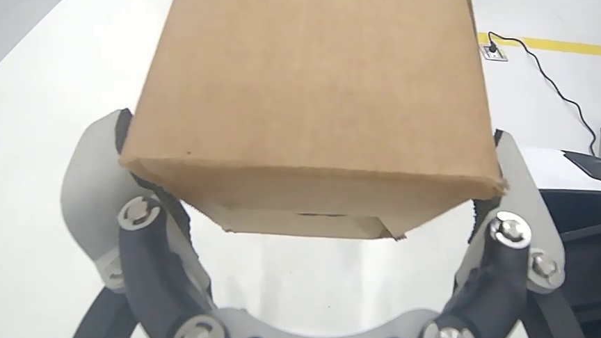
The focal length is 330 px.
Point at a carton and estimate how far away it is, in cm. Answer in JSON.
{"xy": [311, 60], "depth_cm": 8.7}
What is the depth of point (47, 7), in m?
1.50
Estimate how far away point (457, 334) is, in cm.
6.1
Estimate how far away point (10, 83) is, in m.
0.37
